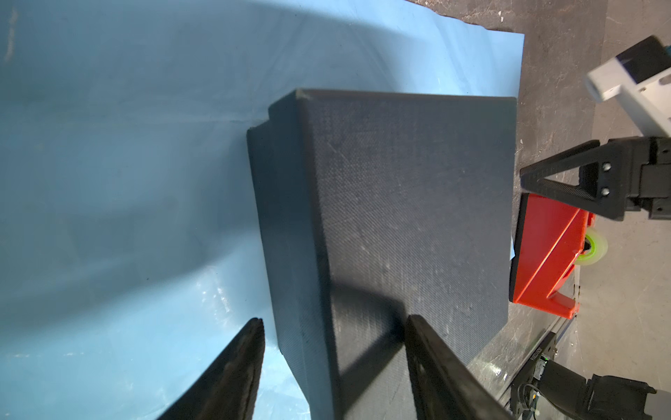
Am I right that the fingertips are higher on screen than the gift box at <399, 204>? No.
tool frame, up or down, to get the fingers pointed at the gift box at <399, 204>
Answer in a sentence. For pointing at the gift box at <399, 204>, the required vertical shift in the gripper frame is up.
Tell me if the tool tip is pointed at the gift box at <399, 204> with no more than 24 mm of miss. No
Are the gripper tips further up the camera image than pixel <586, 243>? No.
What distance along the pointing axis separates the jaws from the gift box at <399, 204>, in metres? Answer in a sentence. Ignoring sideways offset, the gift box at <399, 204> is ahead of the fingertips along the tool axis by 0.014 m.
